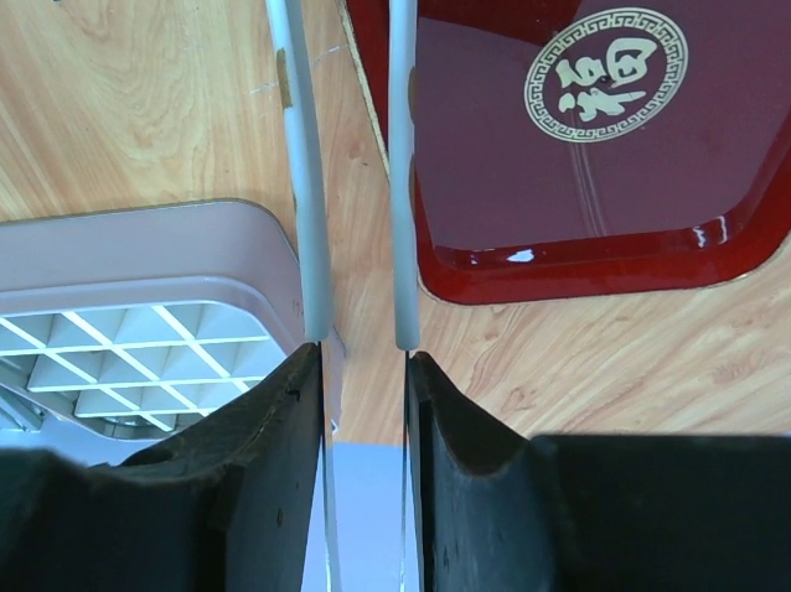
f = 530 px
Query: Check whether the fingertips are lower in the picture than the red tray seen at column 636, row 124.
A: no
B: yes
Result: B
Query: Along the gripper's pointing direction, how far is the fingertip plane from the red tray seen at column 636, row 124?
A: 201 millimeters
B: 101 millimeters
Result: B
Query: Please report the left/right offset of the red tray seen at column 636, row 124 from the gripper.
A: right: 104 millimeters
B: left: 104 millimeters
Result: A
